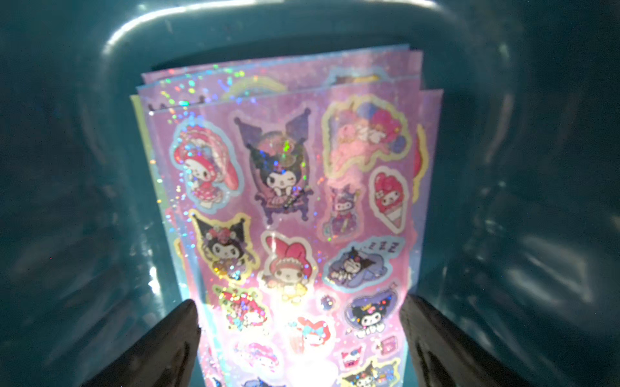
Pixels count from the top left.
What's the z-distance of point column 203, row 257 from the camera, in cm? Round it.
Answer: 8 centimeters.
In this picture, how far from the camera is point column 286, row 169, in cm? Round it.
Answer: 7 centimeters.
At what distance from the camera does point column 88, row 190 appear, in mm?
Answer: 79 millimeters.
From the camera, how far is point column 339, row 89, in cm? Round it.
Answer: 6 centimeters.
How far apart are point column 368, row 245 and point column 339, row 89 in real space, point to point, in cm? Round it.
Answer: 5 centimeters.
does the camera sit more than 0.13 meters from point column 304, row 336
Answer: Nope.
